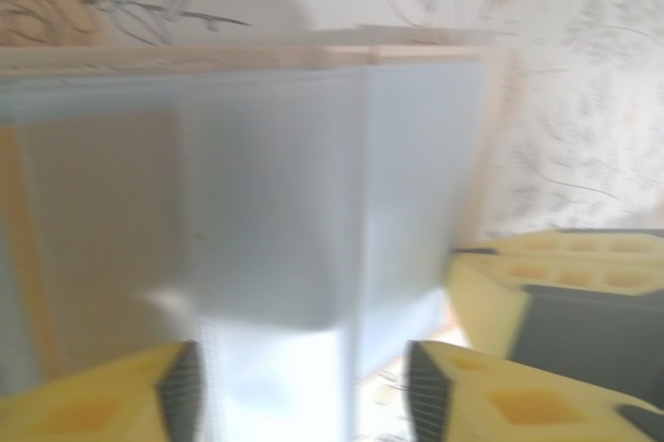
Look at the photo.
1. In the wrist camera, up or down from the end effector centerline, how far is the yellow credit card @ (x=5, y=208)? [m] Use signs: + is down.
-0.04
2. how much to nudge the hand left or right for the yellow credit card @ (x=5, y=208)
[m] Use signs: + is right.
-0.05
